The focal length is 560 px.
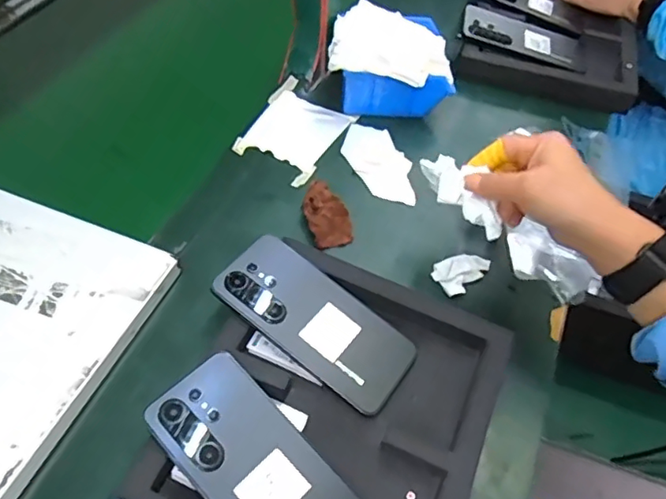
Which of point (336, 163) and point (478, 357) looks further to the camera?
point (336, 163)

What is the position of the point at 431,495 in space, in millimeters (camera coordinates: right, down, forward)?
(71, 178, 406)

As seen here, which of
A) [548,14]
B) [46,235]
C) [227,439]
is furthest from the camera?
[548,14]

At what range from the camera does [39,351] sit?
0.45 meters

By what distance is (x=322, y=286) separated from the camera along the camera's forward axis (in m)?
0.48

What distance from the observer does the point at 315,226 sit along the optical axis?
1.830 ft

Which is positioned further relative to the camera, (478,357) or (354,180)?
(354,180)

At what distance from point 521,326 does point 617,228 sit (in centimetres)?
17.3

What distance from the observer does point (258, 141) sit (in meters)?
0.63

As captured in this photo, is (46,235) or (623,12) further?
(623,12)

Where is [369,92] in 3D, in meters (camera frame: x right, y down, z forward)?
(0.043, -0.183, 0.655)

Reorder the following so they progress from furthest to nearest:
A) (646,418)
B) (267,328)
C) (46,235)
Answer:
1. (646,418)
2. (46,235)
3. (267,328)

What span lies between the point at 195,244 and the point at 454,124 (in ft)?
1.16

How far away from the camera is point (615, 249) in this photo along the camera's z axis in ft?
1.35

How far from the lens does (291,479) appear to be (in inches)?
15.36

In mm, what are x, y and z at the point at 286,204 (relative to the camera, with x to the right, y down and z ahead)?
(-48, -46, 574)

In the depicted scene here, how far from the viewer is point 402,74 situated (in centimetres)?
62.0

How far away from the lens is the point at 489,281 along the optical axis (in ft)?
1.79

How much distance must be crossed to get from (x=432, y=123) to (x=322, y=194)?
19.9cm

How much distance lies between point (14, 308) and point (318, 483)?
29.4 cm

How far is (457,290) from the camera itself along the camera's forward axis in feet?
1.72

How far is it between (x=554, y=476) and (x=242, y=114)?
1.23 m

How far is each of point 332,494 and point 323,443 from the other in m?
0.05
